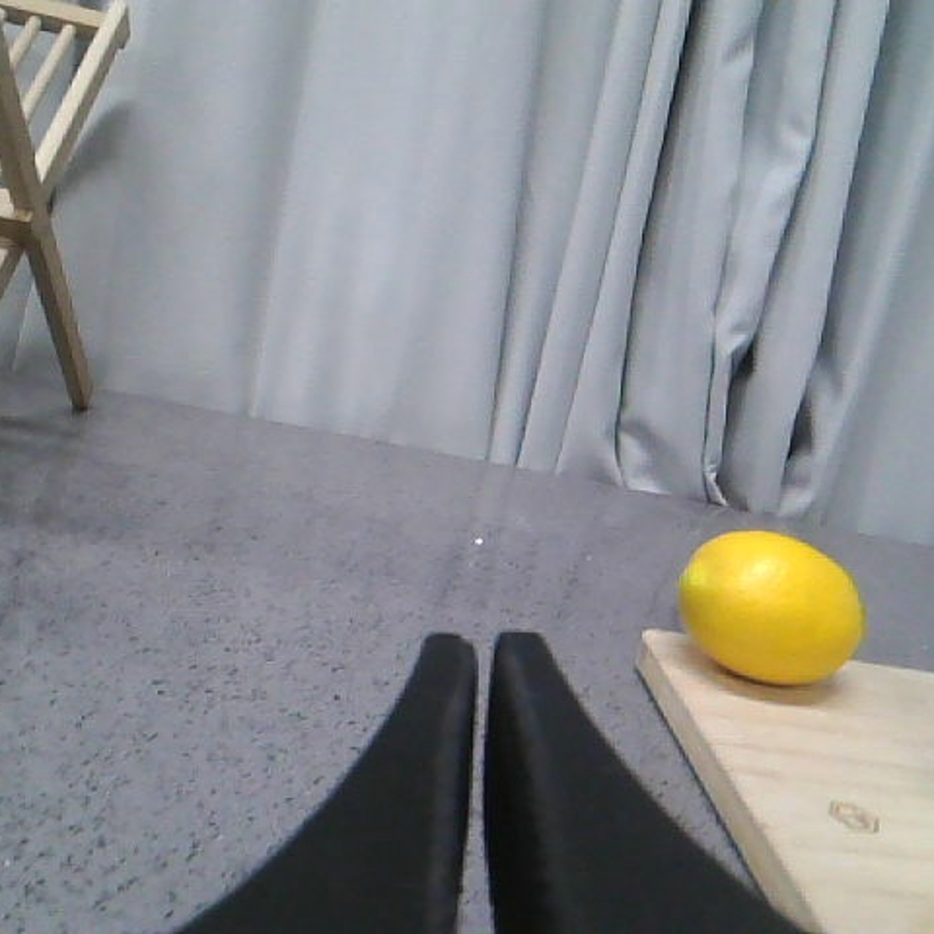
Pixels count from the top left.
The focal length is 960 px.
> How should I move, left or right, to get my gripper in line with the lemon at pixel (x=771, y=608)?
right
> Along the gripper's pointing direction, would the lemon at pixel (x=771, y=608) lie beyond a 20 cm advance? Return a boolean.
true
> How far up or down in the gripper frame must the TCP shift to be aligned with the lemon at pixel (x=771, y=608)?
down 13.9 cm
